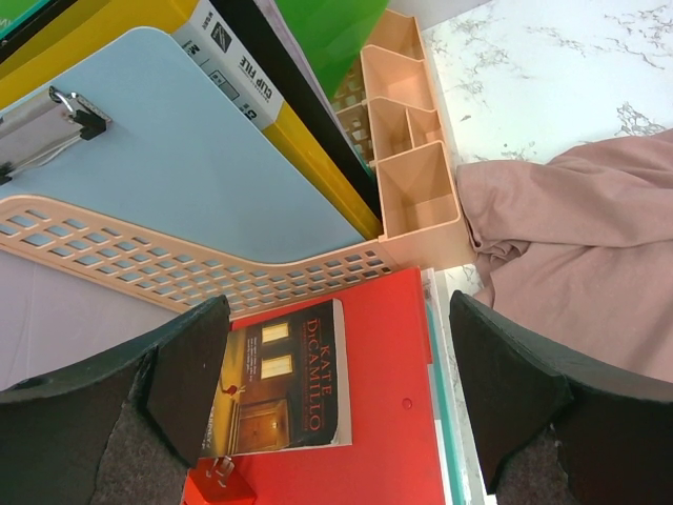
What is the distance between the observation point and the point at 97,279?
370 millimetres

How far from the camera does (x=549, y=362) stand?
3.36 inches

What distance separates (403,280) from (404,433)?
12.7 cm

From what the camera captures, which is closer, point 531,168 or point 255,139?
point 255,139

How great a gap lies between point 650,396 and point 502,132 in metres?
0.427

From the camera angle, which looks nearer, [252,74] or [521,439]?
[521,439]

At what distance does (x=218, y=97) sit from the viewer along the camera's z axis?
207 millimetres

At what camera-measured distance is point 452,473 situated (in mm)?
298

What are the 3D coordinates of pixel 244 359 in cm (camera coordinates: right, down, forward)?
(-10.3, 11.1, 43.3)

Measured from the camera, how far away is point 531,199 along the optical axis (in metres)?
0.363

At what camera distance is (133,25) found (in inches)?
6.99

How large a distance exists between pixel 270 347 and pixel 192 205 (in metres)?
0.188

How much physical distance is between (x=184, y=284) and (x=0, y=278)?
0.139 meters

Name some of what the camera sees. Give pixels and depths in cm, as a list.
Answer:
- flat red plastic folder (394,421): 33.1 cm
- peach plastic compartment organiser (415,200): 43.9 cm

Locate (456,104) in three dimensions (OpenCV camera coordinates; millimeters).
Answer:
(133, -174, 479)

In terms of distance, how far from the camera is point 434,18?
534mm

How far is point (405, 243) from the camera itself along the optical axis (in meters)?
0.352

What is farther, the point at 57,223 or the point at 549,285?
the point at 549,285
